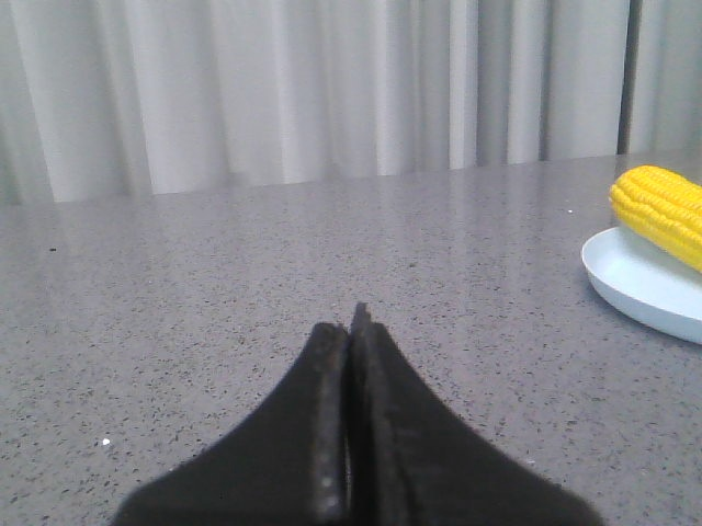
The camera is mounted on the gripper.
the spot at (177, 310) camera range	38.8 centimetres
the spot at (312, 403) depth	8.2 centimetres
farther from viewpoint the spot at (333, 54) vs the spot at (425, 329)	the spot at (333, 54)
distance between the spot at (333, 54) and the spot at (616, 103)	40.0 centimetres
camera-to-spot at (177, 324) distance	36.5 centimetres
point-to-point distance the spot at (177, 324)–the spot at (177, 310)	2.4 centimetres
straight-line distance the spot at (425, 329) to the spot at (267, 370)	10.1 centimetres
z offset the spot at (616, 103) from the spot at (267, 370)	45.3 centimetres
